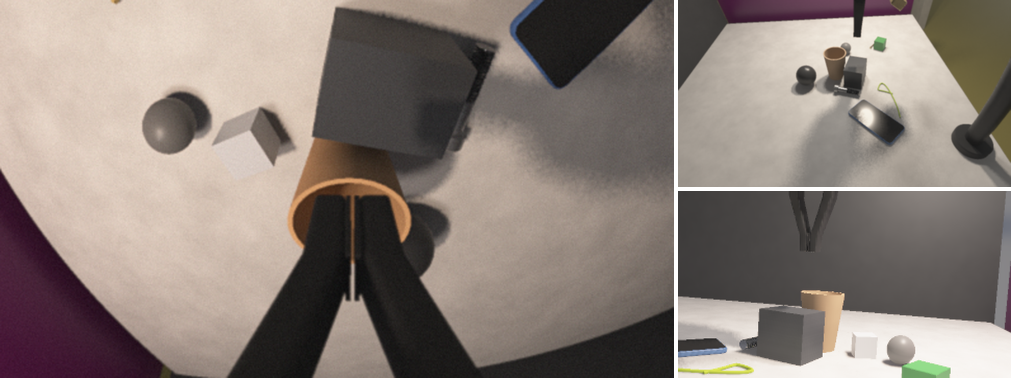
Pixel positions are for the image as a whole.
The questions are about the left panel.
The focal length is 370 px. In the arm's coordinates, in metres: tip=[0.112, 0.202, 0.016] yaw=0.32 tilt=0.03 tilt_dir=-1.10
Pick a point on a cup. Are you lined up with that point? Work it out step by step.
Cup: at (346, 168)
Where the gripper would land: (350, 100)
Offset right in the image ≈ -0.002 m
Offset up in the image ≈ -0.034 m
Image right, in the arm's axes = (cos(yaw), sin(yaw)) = (cos(0.32), sin(0.32)) = (0.949, 0.315)
Image up, in the arm's axes = (-sin(yaw), cos(yaw)) = (-0.315, 0.949)
Move = offset right · image right + offset up · image up = -0.002 · (0.949, 0.315) + (-0.034) · (-0.315, 0.949) = (0.009, -0.033) m
Target = tip + move = (0.112, 0.202) + (0.009, -0.033) = (0.121, 0.169) m
Length of the move = √(0.009² + (-0.033)²) = 0.034 m
Lined up (within 0.02 m)? 0.034 ≥ 0.02, so no
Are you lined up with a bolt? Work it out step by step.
Bolt: at (482, 65)
Where the gripper would land: (350, 100)
Offset right in the image ≈ 0.090 m
Offset up in the image ≈ 0.003 m
Image right, in the arm's axes = (cos(yaw), sin(yaw)) = (cos(0.32), sin(0.32)) = (0.949, 0.315)
Image up, in the arm's axes = (-sin(yaw), cos(yaw)) = (-0.315, 0.949)
Move = offset right · image right + offset up · image up = 0.090 · (0.949, 0.315) + 0.003 · (-0.315, 0.949) = (0.084, 0.031) m
Target = tip + move = (0.112, 0.202) + (0.084, 0.031) = (0.196, 0.233) m
Length of the move = √(0.084² + 0.031²) = 0.090 m
Lined up (within 0.02 m)? 0.090 ≥ 0.02, so no
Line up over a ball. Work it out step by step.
Ball: at (169, 126)
Where the gripper would land: (350, 100)
Offset right in the image ≈ -0.126 m
Offset up in the image ≈ -0.035 m
Image right, in the arm's axes = (cos(yaw), sin(yaw)) = (cos(0.32), sin(0.32)) = (0.949, 0.315)
Image up, in the arm's axes = (-sin(yaw), cos(yaw)) = (-0.315, 0.949)
Move = offset right · image right + offset up · image up = -0.126 · (0.949, 0.315) + (-0.035) · (-0.315, 0.949) = (-0.109, -0.073) m
Target = tip + move = (0.112, 0.202) + (-0.109, -0.073) = (0.003, 0.129) m
Length of the move = √((-0.109)² + (-0.073)²) = 0.131 m
Already lined up (within 0.02 m)? 0.131 ≥ 0.02, so no
